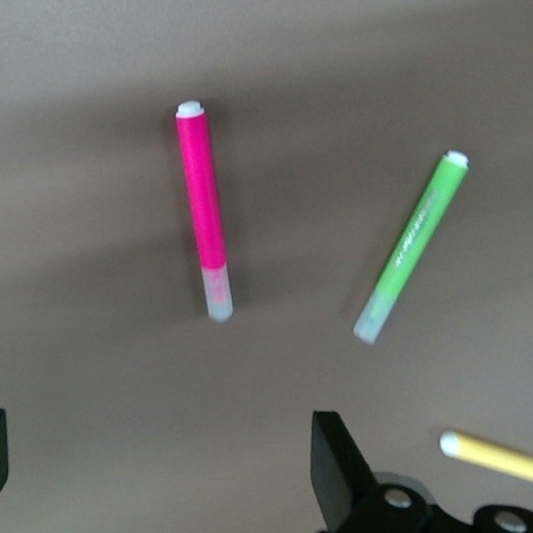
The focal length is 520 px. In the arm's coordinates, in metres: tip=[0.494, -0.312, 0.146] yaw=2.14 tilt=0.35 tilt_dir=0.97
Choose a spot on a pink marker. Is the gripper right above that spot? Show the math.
Pink marker: at (193, 131)
Going straight down, the gripper lands at: (137, 228)
Offset right in the image ≈ 0.033 m
Offset up in the image ≈ 0.059 m
Image right, in the arm's axes = (cos(yaw), sin(yaw)) = (cos(2.14), sin(2.14)) = (-0.539, 0.842)
Image up, in the arm's axes = (-sin(yaw), cos(yaw)) = (-0.842, -0.539)
Move = offset right × image right + offset up × image up = 0.033 × (-0.539, 0.842) + 0.059 × (-0.842, -0.539) = (-0.067, -0.004) m
Goal = tip + move = (0.494, -0.312) + (-0.067, -0.004) = (0.427, -0.316) m
Length of the move = √((-0.067)² + (-0.004)²) = 0.067 m
Lined up (within 0.02 m)? 0.067 ≥ 0.02, so no
